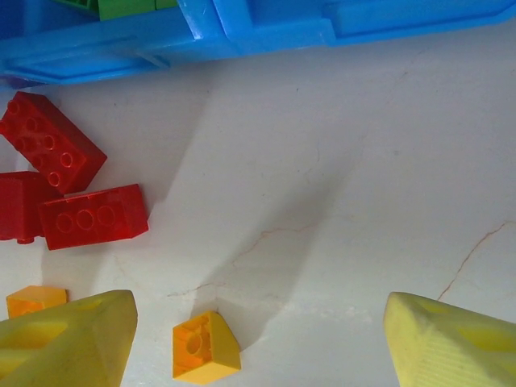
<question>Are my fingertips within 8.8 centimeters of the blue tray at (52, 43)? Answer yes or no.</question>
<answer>No.</answer>
